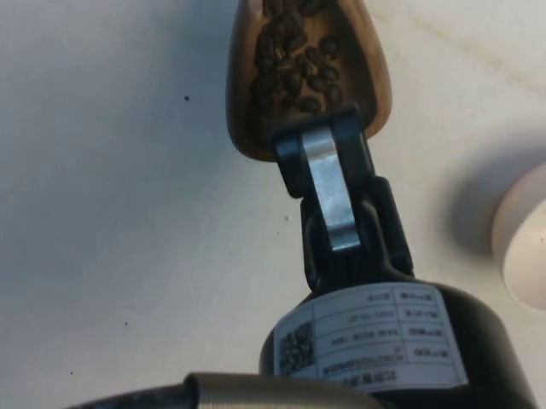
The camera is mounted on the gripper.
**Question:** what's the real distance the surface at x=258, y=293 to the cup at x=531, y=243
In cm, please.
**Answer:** My estimate is 20.7 cm.

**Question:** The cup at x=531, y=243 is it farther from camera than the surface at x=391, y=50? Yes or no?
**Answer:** yes

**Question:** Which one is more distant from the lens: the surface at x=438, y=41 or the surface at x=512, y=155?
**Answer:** The surface at x=512, y=155 is more distant.

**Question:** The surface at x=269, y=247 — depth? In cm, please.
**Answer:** Close to 37.3 cm.

